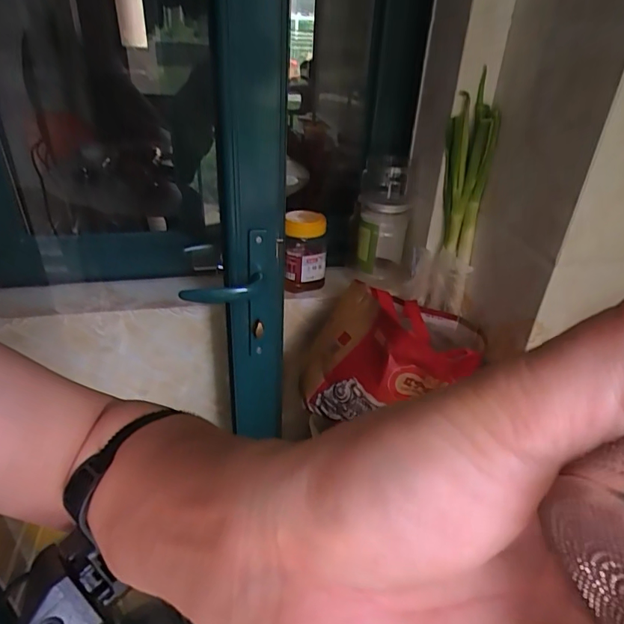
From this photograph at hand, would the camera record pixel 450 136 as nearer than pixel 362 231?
Yes

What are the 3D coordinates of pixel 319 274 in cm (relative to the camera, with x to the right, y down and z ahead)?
(1.6, -7.6, 95.4)

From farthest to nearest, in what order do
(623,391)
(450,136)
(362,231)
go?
1. (362,231)
2. (450,136)
3. (623,391)

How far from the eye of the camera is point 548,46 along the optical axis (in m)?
0.597

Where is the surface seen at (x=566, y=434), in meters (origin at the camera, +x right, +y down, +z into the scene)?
(0.049, 0.024, 0.091)

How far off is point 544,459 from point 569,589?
50 mm

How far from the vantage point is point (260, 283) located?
0.665 m

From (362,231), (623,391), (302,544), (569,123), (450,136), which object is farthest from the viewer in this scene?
(362,231)

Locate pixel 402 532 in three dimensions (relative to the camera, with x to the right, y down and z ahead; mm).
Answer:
(19, 46, 98)

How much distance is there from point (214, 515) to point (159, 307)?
2.646 ft

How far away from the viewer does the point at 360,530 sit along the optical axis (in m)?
0.101

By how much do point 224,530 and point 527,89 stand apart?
72.6cm

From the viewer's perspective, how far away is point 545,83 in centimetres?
59.7

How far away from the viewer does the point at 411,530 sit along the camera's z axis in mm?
97

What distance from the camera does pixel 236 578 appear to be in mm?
120

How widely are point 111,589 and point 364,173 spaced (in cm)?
84.6

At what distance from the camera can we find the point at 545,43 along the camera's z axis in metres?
0.601

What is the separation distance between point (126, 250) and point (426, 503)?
3.344 ft

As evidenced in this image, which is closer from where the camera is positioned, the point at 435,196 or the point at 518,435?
the point at 518,435

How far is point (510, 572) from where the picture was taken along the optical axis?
0.379ft

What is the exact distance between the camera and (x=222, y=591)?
0.122 metres

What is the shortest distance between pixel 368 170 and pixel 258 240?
370mm

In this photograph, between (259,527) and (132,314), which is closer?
(259,527)
